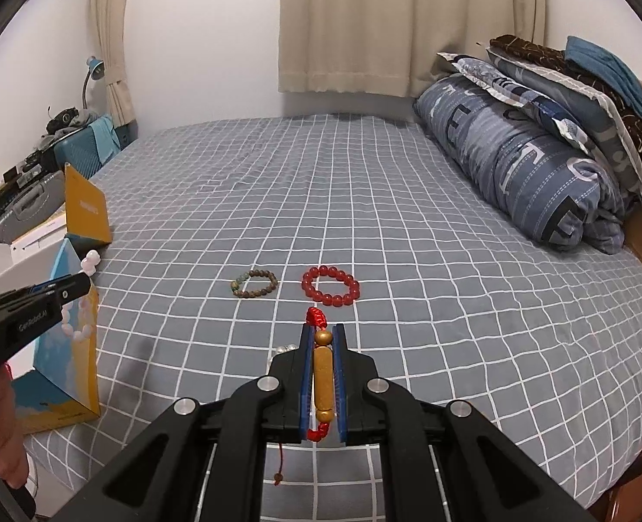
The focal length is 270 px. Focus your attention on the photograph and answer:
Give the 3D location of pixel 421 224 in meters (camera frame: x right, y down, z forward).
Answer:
(0.195, -0.071, 0.491)

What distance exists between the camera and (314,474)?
0.175 m

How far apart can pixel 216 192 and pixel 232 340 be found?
45.8cm

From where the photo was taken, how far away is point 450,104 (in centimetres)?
70.4

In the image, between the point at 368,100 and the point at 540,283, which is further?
the point at 368,100

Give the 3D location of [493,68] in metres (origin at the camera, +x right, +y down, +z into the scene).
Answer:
(0.542, -0.619, 0.547)

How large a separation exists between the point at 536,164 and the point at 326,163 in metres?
0.573

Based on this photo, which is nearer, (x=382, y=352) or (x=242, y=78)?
(x=382, y=352)

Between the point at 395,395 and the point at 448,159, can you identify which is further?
the point at 448,159

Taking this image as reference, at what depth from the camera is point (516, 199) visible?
0.461 m

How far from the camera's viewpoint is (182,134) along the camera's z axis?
3.273ft

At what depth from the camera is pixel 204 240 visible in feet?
1.479

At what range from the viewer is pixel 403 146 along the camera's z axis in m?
0.861

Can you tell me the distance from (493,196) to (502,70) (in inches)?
18.53

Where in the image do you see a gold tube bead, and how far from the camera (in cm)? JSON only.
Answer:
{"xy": [323, 384], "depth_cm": 9.6}

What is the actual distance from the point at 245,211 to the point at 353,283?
307mm

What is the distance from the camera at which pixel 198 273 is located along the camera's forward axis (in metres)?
0.378

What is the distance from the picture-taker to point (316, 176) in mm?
691
